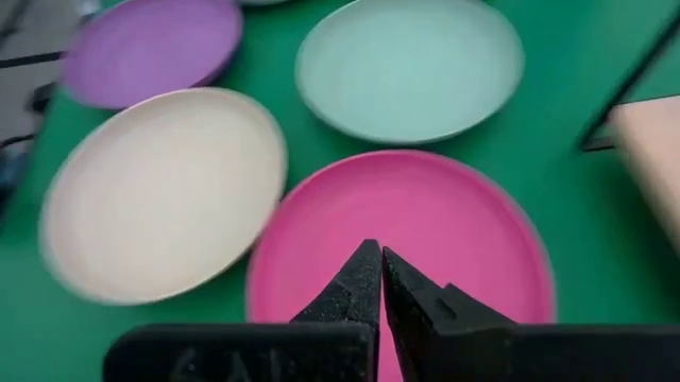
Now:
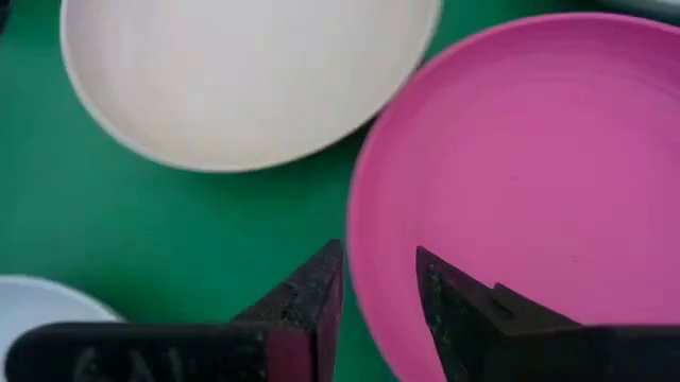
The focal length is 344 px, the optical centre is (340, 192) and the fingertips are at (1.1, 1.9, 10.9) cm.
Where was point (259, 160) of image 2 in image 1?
[185, 286]
